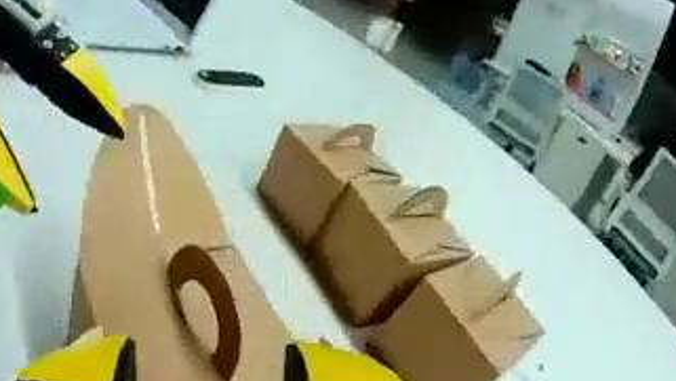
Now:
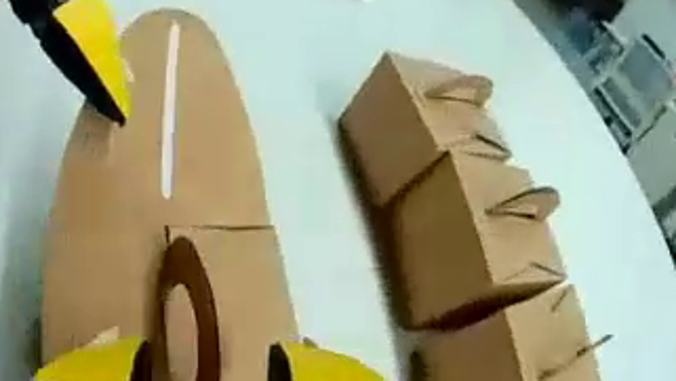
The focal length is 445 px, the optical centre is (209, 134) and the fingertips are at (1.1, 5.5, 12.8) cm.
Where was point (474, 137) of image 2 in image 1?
[368, 170]
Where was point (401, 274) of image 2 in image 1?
[337, 287]
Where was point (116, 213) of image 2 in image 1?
[125, 240]
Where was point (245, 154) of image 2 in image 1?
[206, 199]
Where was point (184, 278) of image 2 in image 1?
[193, 274]
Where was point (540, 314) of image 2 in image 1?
[458, 278]
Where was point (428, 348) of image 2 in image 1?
[377, 332]
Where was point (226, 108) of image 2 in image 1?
[186, 167]
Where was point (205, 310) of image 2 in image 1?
[220, 290]
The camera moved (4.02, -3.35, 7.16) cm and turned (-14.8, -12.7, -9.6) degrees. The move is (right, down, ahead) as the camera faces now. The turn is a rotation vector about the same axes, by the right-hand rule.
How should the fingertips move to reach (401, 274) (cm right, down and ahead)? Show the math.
In image 1: (337, 287)
Lens distortion: noticeable, but triangulation still works here
Corrected for the turn = (337, 287) rotated by (14.8, 12.7, 9.6) degrees = (422, 202)
Shift in y = 202 - 274 = -72 px
Pixels from centre = 202 - 134 = 68 px
Depth = (focal length * move down - pixels from centre * move ahead) / shift = (445 * (-3.35) - 68 * 7.16) / (-72) = (-1490.75 - 486.88) / (-72) = -1977.63 / (-72) = 27.5 cm
Right of the camera: about 13.2 cm
Down from the camera: about 9.6 cm
Offset = (right, down, depth) - fingertips = (13.2, 9.6, 27.5) - (1.1, 5.5, 12.8) = (12.1, 4.1, 14.7) cm
Would closing now pinch that exact spot? no
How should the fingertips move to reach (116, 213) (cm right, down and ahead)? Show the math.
In image 1: (125, 240)
Lens distortion: small
Corrected for the turn = (125, 240) rotated by (14.8, 12.7, 9.6) degrees = (219, 116)
Shift in x = 219 - 116 = 103 px
Pixels from centre = 219 - 209 = 10 px
Depth = (focal length * move right - pixels from centre * move ahead) / shift = (445 * 4.02 - 10 * 7.16) / 103 = (1788.9 - 71.6) / 103 = 1717.3 / 103 = 16.7 cm
Right of the camera = (x - centre x) * depth / focal length = (116 - 209) * 16.7 / 445 = -3.5 cm
Down from the camera = (y - centre y) * depth / focal length = (213 - 134) * 16.7 / 445 = 3.0 cm
Offset = (right, down, depth) - fingertips = (-3.5, 3.0, 16.7) - (1.1, 5.5, 12.8) = (-4.6, -2.5, 3.9) cm
Would closing now pinch that exact spot? no
